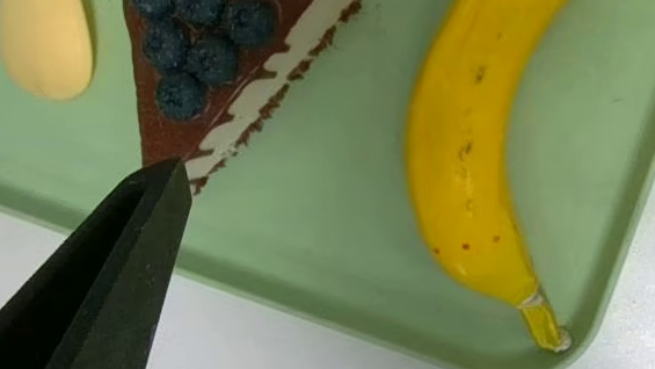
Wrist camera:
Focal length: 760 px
* **point (451,95) range from camera:** 9 inches
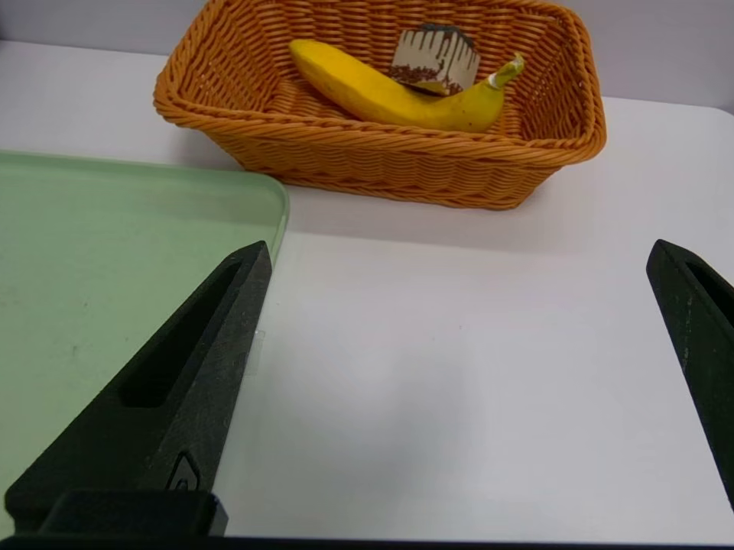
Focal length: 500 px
* **point (500,334) range from camera:** 13 inches
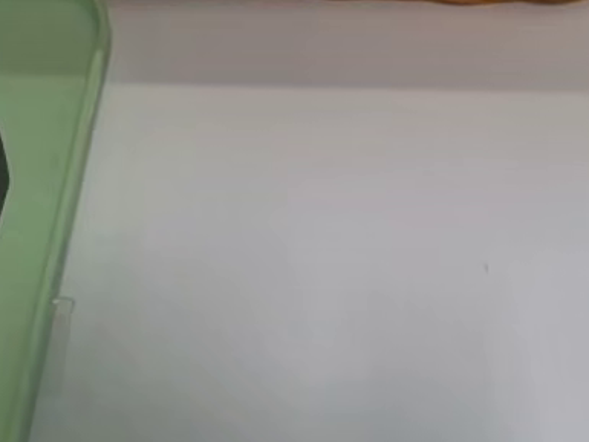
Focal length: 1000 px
* **point (444,164) range from camera:** 13 inches
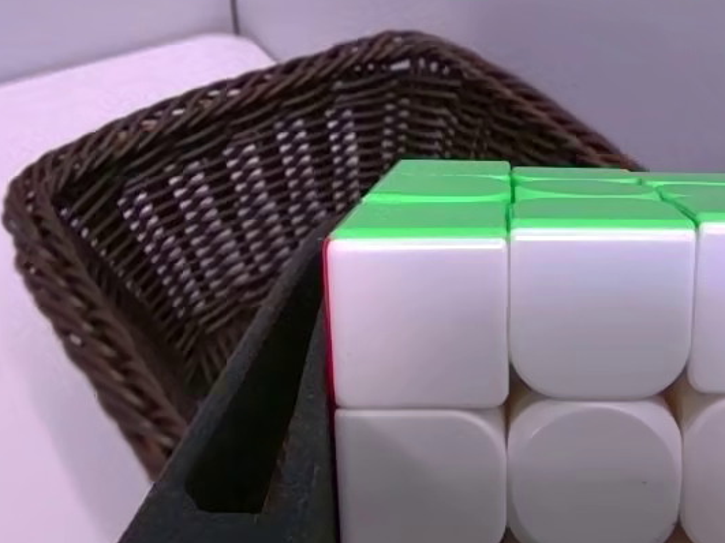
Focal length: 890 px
* **point (468,127) range from camera:** 16 inches
